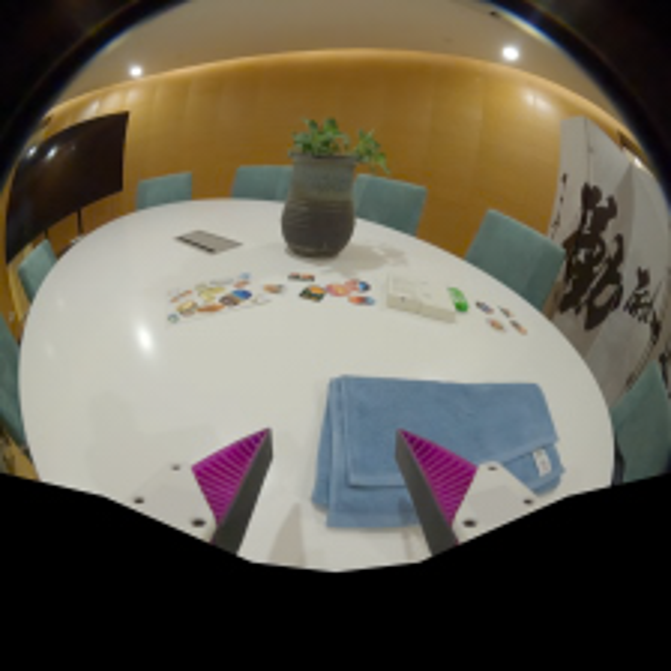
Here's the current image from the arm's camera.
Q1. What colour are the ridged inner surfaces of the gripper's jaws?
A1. Magenta

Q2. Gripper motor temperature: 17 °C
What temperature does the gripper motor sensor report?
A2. 17 °C

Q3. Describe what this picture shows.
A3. A gripper's two jaws reach over a table holding a folded cloth, a potted plant, stickers and a few small items, with chairs around it in a wood-panelled room.

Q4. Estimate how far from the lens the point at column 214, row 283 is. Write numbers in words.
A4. Fifty-four centimetres.

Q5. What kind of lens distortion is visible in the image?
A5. Fisheye distortion

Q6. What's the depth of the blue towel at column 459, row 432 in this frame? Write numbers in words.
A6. Twenty-eight centimetres.

